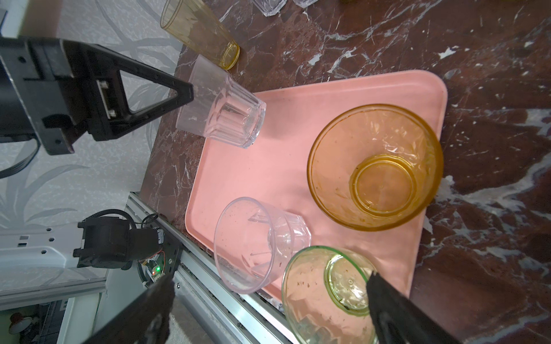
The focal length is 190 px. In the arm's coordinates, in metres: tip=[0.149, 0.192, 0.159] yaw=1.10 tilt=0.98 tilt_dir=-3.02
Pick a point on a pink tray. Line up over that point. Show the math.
Pink tray: at (261, 172)
Where the gripper would land: (357, 257)
Offset right in the image ≈ -0.132 m
Offset up in the image ≈ 0.114 m
Image right, in the arm's axes = (cos(yaw), sin(yaw)) = (cos(1.10), sin(1.10)) = (0.454, 0.891)
Image up, in the arm's axes = (-sin(yaw), cos(yaw)) = (-0.891, 0.454)
Move = offset right × image right + offset up × image up = -0.132 × (0.454, 0.891) + 0.114 × (-0.891, 0.454) = (-0.162, -0.066) m
New position = tip + move = (0.149, 0.192) + (-0.162, -0.066) = (-0.013, 0.126) m
Distance to move = √((-0.162)² + (-0.066)²) = 0.175 m
Lined up before moving (within 0.02 m)? 0.175 ≥ 0.02, so no
